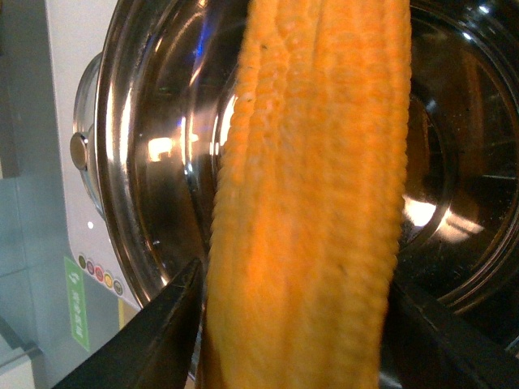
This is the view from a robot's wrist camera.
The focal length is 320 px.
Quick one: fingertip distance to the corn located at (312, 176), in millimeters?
41
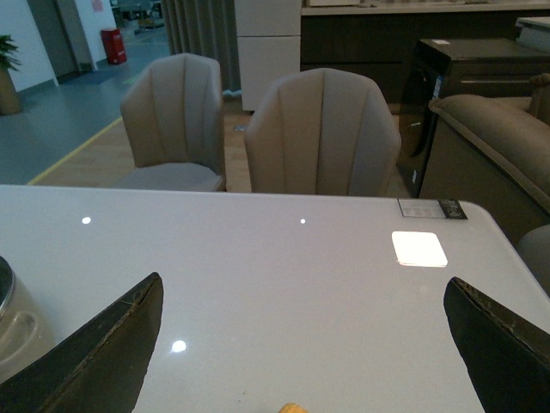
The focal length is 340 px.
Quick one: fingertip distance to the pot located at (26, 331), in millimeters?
402
